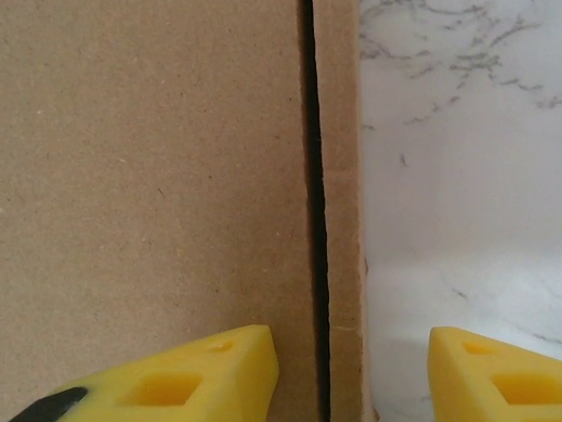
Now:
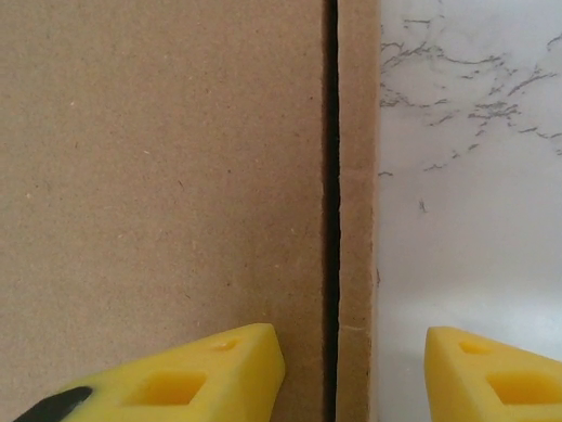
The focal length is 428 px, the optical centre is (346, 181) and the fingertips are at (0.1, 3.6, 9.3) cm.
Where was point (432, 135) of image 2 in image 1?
[413, 87]
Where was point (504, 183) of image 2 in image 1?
[484, 136]
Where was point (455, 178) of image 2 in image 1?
[436, 131]
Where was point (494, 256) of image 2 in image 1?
[475, 210]
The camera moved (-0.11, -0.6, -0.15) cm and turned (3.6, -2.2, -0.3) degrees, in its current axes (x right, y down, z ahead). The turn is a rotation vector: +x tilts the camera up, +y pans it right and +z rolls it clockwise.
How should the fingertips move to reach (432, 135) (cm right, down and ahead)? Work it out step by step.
In image 1: (413, 87)
Lens distortion: small
With the camera's turn undone = (413, 87) rotated by (-3.6, 2.2, 0.3) degrees = (429, 115)
Disparity in y = 115 - 135 = -20 px
Pixels from centre = 115 - 181 = -66 px
Depth = (focal length · move down - pixels from centre · move ahead) / disparity = (428 · (-0.6) - (-66) · (-0.15)) / (-20) = (-256.8 - 9.9) / (-20) = -266.7 / (-20) = 13.3 cm
Right of the camera = (x - centre x) · depth / focal length = (432 - 346) · 13.3 / 428 = 2.7 cm
Down from the camera = (y - centre y) · depth / focal length = (135 - 181) · 13.3 / 428 = -1.4 cm
Offset = (right, down, depth) - fingertips = (2.7, -1.4, 13.3) - (0.1, 3.6, 9.3) = (2.6, -5.0, 4.0) cm
Would the fingertips close on that exact spot? no
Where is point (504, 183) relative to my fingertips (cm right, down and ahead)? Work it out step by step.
In image 1: (484, 136)
Lens distortion: small
With the camera's turn undone = (484, 136) rotated by (-3.6, 2.2, 0.3) degrees = (502, 163)
Disparity in y = 163 - 183 = -20 px
Pixels from centre = 163 - 181 = -18 px
Depth = (focal length · move down - pixels from centre · move ahead) / disparity = (428 · (-0.6) - (-18) · (-0.15)) / (-20) = (-256.8 - 2.7) / (-20) = -259.5 / (-20) = 13.0 cm
Right of the camera = (x - centre x) · depth / focal length = (504 - 346) · 13.0 / 428 = 4.8 cm
Down from the camera = (y - centre y) · depth / focal length = (183 - 181) · 13.0 / 428 = 0.1 cm
Offset = (right, down, depth) - fingertips = (4.8, 0.1, 13.0) - (0.1, 3.6, 9.3) = (4.7, -3.5, 3.7) cm
Would the fingertips close on that exact spot? no
